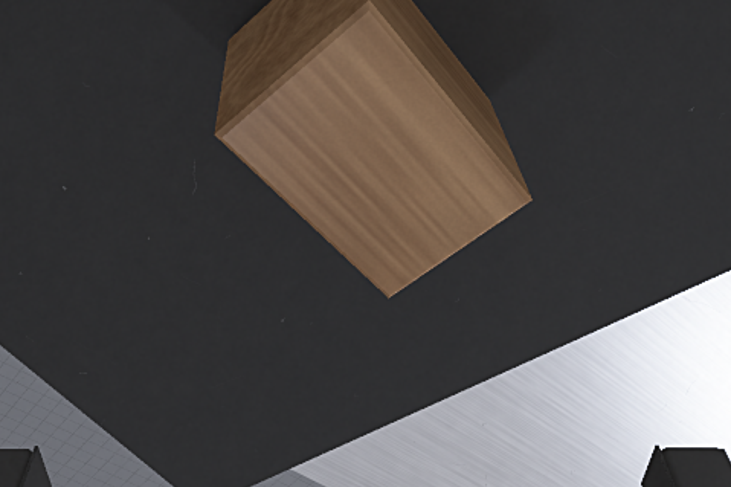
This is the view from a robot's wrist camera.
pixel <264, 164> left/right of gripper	left
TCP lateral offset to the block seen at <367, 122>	right by 5 millimetres
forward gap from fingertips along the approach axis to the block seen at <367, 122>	89 millimetres
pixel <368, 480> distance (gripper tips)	245 millimetres
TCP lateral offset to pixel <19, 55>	left by 96 millimetres
